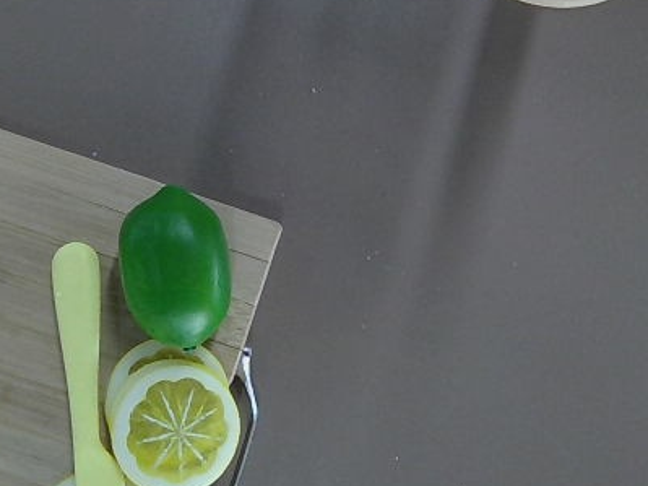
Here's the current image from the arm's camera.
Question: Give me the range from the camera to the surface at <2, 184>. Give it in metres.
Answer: Approx. 0.352 m

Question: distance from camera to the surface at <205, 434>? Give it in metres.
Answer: Approx. 0.342 m

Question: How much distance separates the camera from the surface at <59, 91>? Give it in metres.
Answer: Approx. 0.373 m

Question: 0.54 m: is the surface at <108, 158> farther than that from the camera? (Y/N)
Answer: N

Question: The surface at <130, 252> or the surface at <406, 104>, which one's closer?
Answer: The surface at <130, 252>

